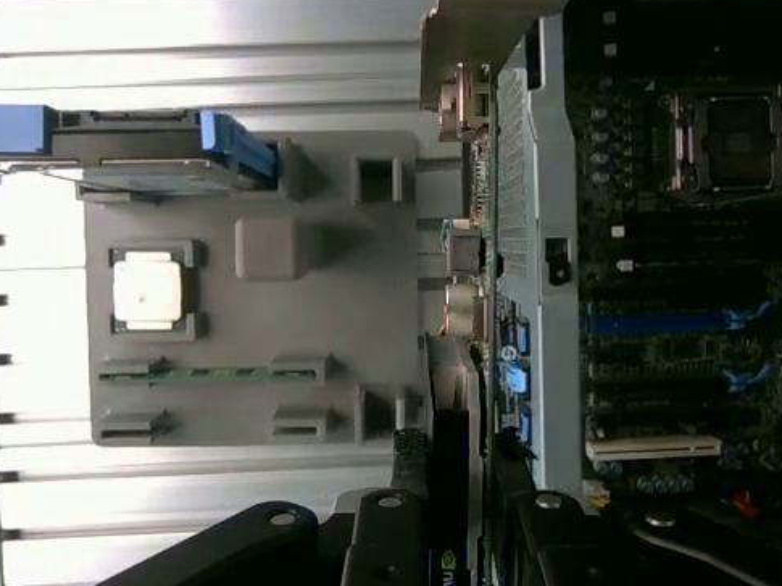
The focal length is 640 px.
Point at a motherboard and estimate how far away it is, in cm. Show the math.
Pixel: (761, 275)
Edge pixels: (756, 4), (756, 473)
Size in pixels = 473 - 4 = 469 px
True size: about 30.9 cm
Depth = focal length * true size / size in pixels = 640 * 30.9 / 469 = 42.2 cm
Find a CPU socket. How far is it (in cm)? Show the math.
Pixel: (737, 134)
Edge pixels: (733, 85), (737, 195)
Size in pixels = sqrt((737 - 733)^2 + (195 - 85)^2) = 110 px
True size: about 7.2 cm
Depth = focal length * true size / size in pixels = 640 * 7.2 / 110 = 41.9 cm
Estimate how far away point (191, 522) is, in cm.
42.9
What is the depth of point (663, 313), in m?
0.416
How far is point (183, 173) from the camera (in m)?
0.301
